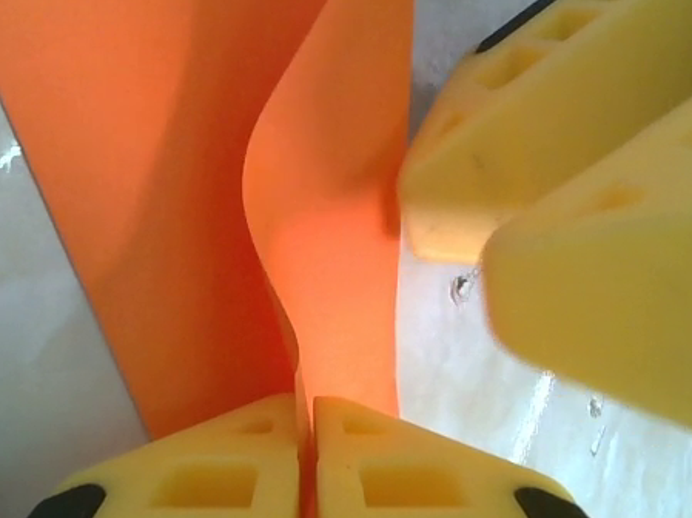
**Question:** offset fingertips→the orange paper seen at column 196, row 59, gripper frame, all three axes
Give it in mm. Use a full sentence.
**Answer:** Your fingertips get to the orange paper if you move the hand 17 millimeters to the left, 51 millimeters up and 22 millimeters forward.

